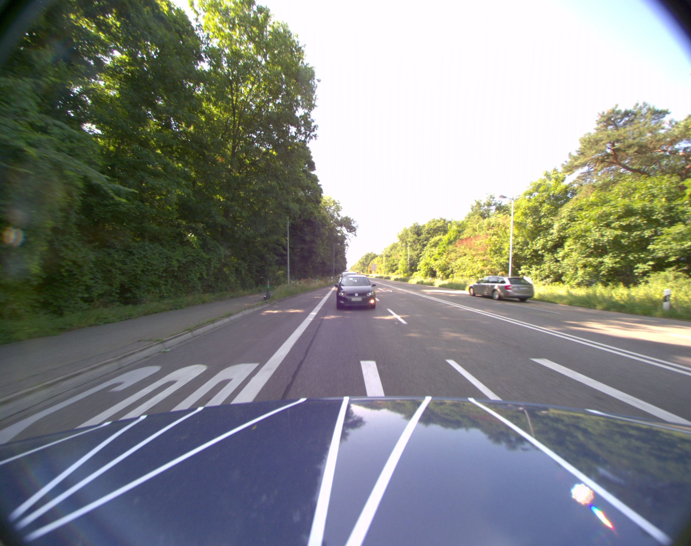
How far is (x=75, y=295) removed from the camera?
7.77 m

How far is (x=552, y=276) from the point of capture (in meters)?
21.6

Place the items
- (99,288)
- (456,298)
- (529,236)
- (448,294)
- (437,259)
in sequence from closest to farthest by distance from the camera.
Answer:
(99,288)
(456,298)
(448,294)
(529,236)
(437,259)

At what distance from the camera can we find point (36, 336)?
579 cm

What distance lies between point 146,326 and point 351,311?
693 cm

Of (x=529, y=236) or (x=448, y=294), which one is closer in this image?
(x=448, y=294)

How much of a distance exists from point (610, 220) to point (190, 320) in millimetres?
25197

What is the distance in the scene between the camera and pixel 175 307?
1026cm

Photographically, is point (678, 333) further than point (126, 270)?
No

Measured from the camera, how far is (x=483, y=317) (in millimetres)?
8604

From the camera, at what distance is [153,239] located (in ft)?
38.9

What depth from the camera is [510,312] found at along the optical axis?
10.3 metres

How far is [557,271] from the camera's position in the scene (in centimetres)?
2006

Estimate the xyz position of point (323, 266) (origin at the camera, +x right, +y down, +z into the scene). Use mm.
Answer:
(-4587, -1812, 48365)

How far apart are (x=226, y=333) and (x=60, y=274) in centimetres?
510

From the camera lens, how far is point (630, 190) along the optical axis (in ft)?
56.8

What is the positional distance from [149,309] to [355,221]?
154ft

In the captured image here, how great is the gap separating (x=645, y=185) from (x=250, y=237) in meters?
25.4

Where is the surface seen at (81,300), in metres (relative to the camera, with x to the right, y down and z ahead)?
(-8.52, 0.81, 7.81)

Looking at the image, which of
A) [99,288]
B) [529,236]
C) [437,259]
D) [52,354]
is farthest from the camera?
[437,259]

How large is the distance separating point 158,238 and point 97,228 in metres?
2.12

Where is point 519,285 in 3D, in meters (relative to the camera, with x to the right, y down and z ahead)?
(8.77, 0.51, 12.35)

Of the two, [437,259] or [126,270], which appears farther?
[437,259]
